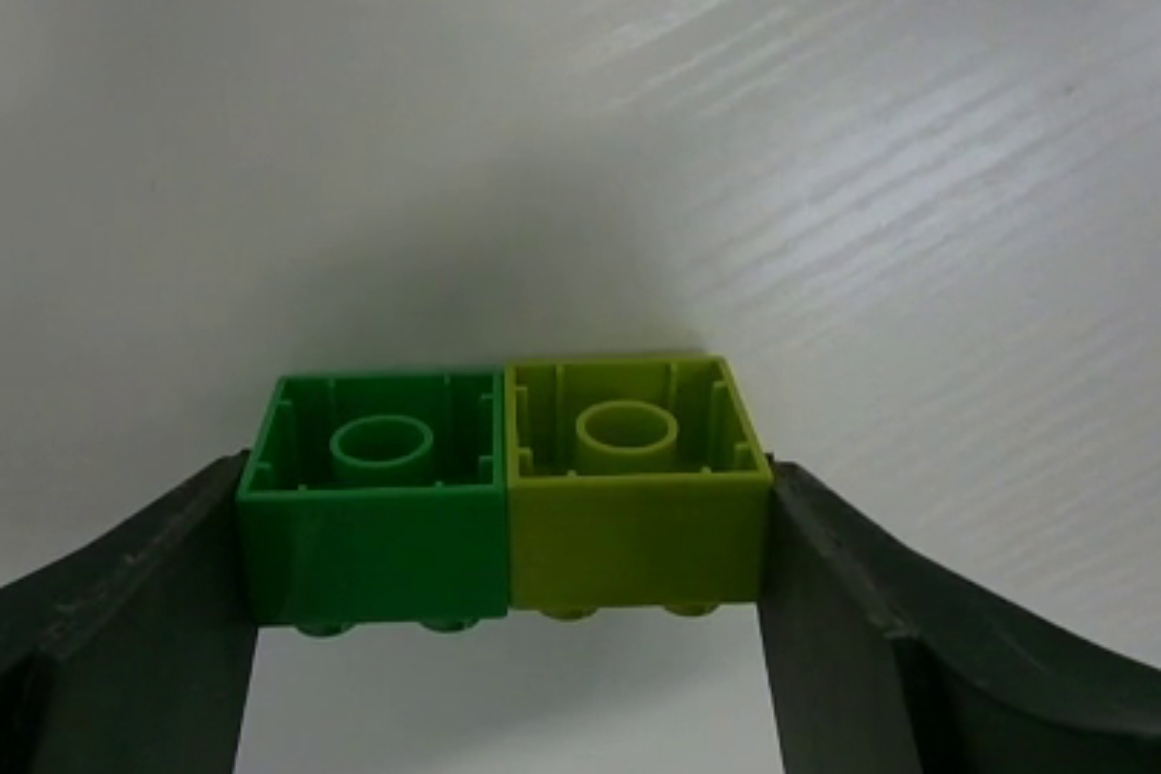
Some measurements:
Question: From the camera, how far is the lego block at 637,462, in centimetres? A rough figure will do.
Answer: The depth is 14 centimetres.

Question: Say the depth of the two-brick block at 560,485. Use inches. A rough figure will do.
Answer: 5 inches.

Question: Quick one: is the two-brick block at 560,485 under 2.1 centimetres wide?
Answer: No.

